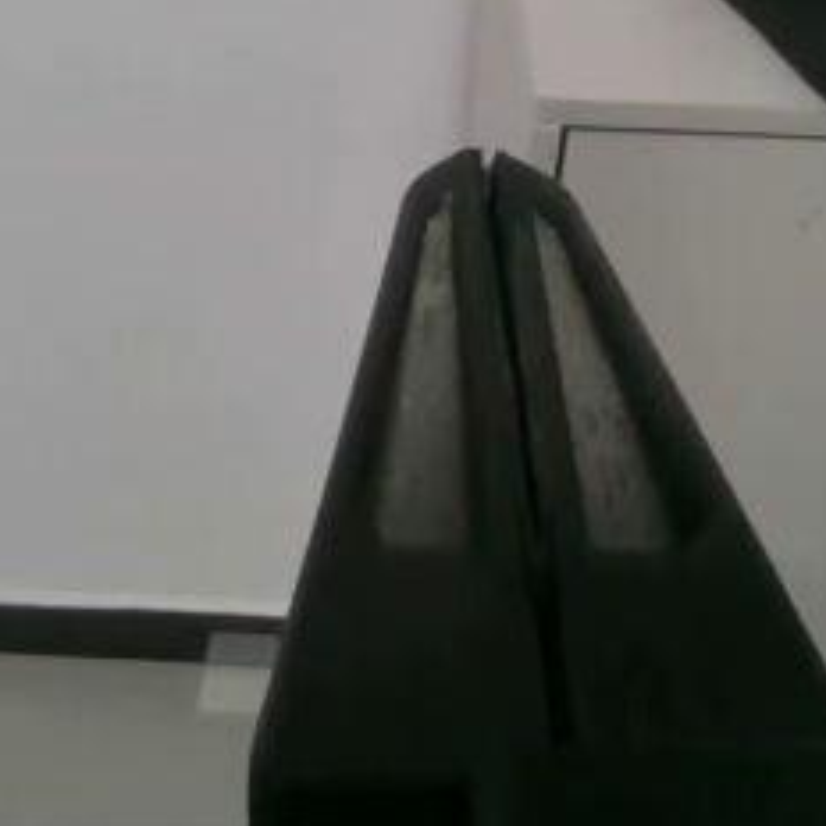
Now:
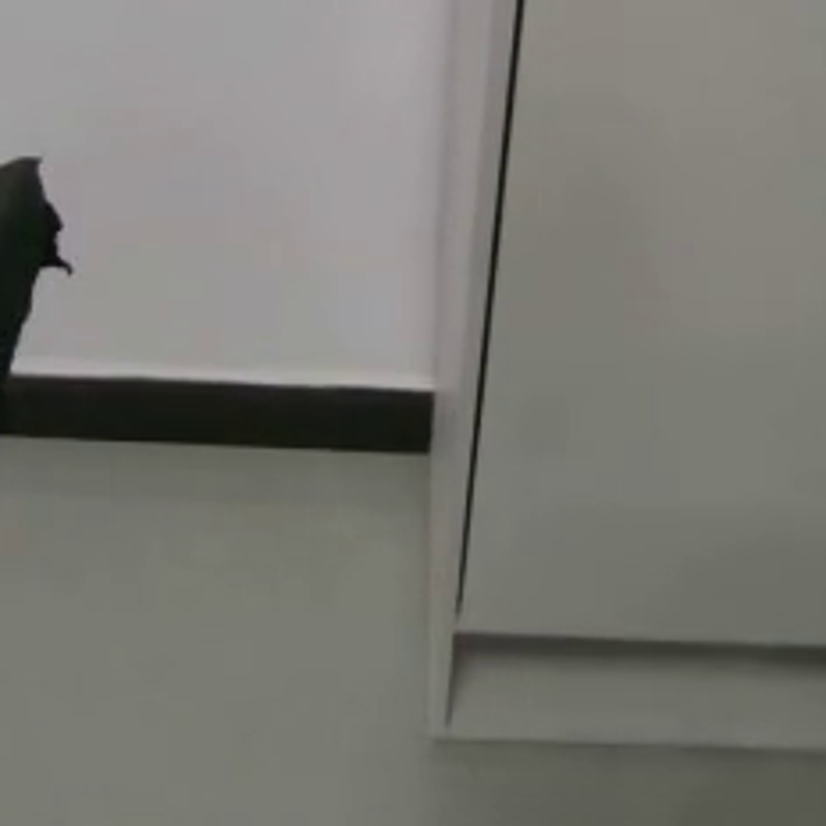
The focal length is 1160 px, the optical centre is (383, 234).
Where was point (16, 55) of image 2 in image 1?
[26, 351]
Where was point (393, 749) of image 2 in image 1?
out of view
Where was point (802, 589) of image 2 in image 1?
out of view
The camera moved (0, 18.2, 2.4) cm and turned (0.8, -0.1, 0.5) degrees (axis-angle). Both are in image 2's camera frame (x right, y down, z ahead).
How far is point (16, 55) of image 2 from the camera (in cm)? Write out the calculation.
In image 1: (26, 351)
Lens distortion: small
Without the rotation = (26, 351) rotated by (-0.8, 0.1, -0.5) degrees = (29, 370)
Parallax in y = 370 - 55 = 315 px
Pixels from centre = 370 - 234 = 136 px
Depth = (focal length * move down - pixels from centre * move ahead) / parallax = (1160 * 18.2 - 136 * 2.4) / 315 = (21112 - 326.4) / 315 = 20785.6 / 315 = 66.0 cm
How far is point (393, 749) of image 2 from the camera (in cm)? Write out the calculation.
In image 1: out of view, so can't triangulate
Depth: about 68.1 cm
